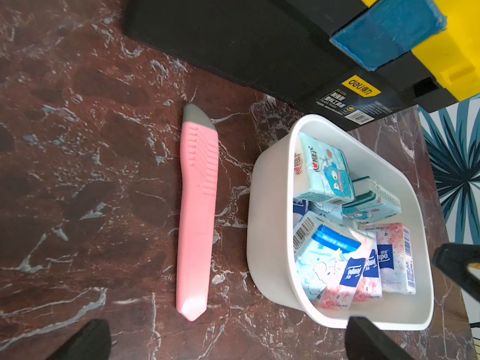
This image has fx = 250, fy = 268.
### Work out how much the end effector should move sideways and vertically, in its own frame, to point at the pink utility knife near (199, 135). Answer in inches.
left by 0.9; up by 1.2

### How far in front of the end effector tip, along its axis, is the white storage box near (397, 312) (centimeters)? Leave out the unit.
12.4

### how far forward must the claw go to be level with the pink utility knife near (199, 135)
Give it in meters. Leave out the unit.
0.142

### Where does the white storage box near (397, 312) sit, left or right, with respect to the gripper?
right

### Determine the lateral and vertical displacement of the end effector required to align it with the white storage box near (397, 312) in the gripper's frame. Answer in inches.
right by 7.4; down by 6.0

